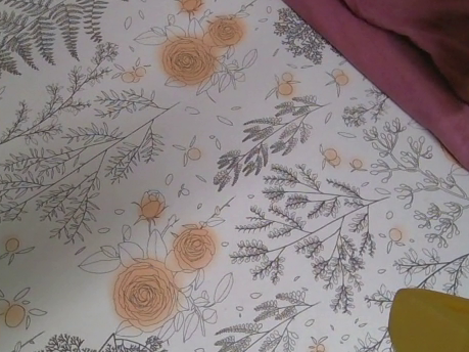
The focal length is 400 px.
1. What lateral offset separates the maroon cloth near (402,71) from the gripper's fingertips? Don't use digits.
Right by one hundred seventy millimetres.
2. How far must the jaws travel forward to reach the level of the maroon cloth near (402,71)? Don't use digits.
Two hundred forty-five millimetres.
